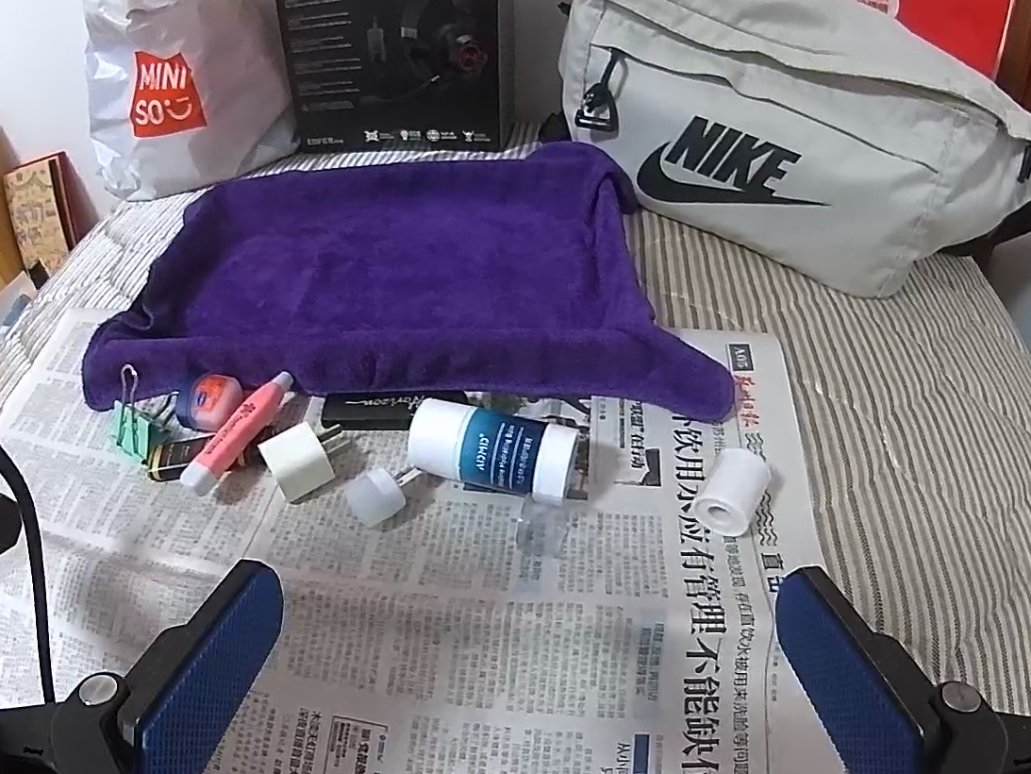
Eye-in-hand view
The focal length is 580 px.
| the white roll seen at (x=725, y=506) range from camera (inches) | 9.7 |
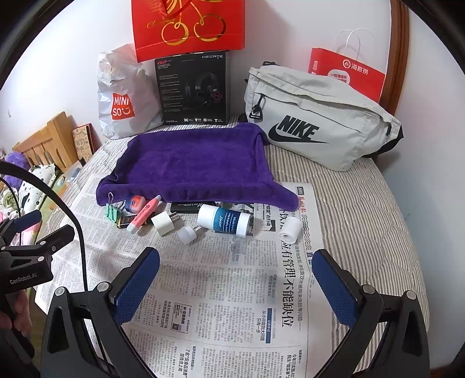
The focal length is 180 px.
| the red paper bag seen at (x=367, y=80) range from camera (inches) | 12.9 |
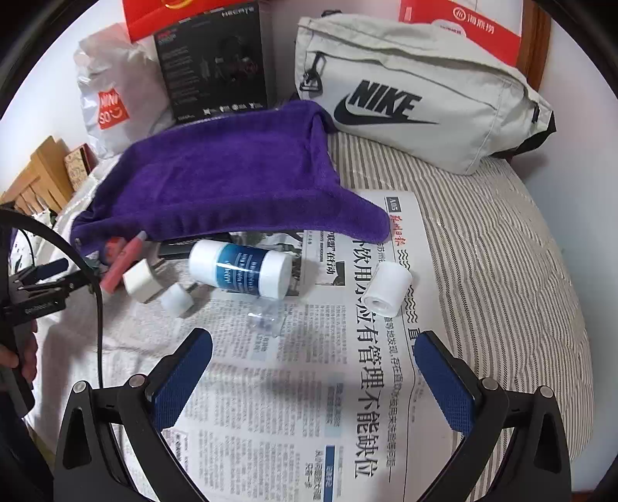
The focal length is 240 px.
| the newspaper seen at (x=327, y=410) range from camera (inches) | 5.3 |
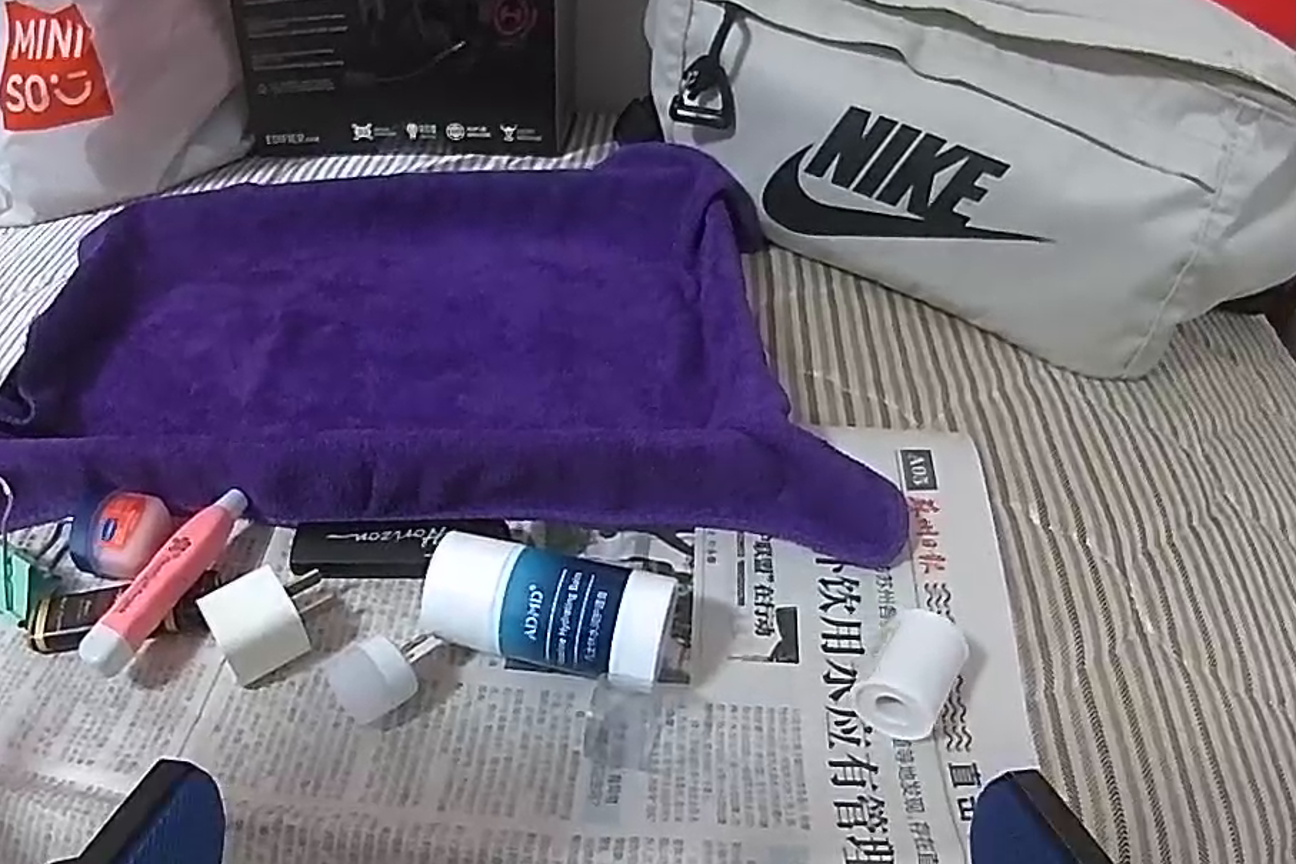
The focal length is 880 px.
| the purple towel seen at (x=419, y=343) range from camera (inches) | 15.3 |
